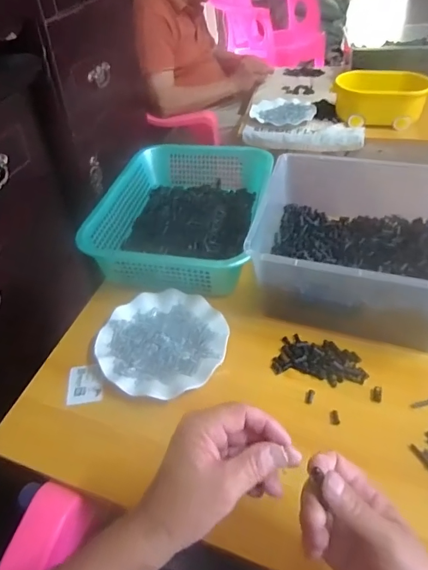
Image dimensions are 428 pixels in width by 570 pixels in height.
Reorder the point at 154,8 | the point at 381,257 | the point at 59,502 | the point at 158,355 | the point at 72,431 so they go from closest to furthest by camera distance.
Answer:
the point at 59,502 < the point at 72,431 < the point at 158,355 < the point at 381,257 < the point at 154,8

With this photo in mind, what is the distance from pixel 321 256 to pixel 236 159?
305 millimetres

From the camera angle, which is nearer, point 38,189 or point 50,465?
point 50,465

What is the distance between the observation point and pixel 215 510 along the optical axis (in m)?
0.344

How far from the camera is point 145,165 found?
0.897 m

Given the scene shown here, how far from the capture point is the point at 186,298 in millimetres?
683

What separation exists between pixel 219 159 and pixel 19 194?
1.397ft

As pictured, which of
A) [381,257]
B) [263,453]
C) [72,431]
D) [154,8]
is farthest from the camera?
[154,8]

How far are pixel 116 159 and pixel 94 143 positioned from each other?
0.316 ft

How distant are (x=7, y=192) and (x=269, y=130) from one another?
73.4 centimetres

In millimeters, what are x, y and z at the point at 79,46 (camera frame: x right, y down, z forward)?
(-259, -462, 737)

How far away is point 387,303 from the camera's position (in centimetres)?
59.4

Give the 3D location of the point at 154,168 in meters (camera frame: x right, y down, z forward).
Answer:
(-0.135, -0.265, 0.912)

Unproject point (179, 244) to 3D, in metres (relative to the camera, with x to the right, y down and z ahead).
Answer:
(-0.066, -0.079, 0.776)

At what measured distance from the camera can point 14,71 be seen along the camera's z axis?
0.606 m

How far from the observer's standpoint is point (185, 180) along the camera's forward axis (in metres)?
0.942

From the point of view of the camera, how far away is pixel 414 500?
0.505 m

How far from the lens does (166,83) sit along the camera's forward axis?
1223mm

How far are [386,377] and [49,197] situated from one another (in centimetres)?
66.5

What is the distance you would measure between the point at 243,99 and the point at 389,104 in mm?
529

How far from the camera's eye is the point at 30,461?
523 mm

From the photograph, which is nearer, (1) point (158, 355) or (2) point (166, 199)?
(1) point (158, 355)

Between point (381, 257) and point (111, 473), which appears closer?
point (111, 473)
